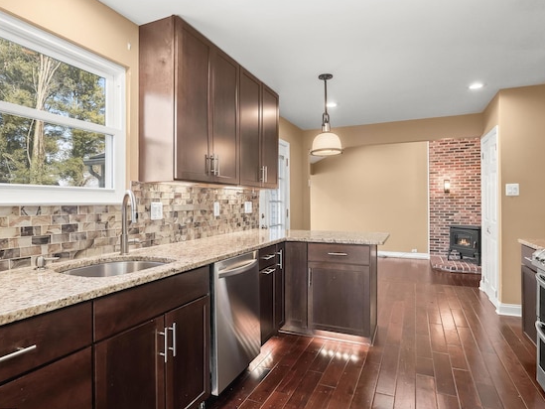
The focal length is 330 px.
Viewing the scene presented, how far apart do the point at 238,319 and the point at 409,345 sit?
162cm

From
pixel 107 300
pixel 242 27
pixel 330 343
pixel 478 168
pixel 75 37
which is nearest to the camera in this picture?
pixel 107 300

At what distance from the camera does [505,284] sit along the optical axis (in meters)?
3.84

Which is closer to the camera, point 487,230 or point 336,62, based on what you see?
point 336,62

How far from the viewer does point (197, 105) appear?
2358 millimetres

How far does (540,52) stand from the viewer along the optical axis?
2.88m

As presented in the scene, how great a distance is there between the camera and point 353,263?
113 inches

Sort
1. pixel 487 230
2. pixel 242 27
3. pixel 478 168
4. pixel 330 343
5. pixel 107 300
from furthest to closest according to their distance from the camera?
pixel 478 168
pixel 487 230
pixel 330 343
pixel 242 27
pixel 107 300

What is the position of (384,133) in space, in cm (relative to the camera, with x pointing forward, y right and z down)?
(518, 171, -109)

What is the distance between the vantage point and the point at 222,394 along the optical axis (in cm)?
211

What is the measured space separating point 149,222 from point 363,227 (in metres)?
6.05

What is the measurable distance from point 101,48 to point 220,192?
159 centimetres

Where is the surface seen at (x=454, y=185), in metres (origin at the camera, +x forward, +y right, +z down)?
(7.17, 3.79, -0.41)

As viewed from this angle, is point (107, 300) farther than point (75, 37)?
No

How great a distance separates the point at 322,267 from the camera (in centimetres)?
297

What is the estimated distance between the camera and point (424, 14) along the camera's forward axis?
2237mm

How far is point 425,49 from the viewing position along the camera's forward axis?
109 inches

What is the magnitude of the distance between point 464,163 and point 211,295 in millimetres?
6936

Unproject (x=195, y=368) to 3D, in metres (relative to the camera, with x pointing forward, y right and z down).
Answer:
(1.78, -0.41, 0.87)

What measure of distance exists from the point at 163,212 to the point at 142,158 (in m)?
0.44

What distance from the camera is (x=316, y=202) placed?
320 inches

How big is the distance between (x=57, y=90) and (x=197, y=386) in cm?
183

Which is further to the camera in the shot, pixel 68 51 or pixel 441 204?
pixel 441 204
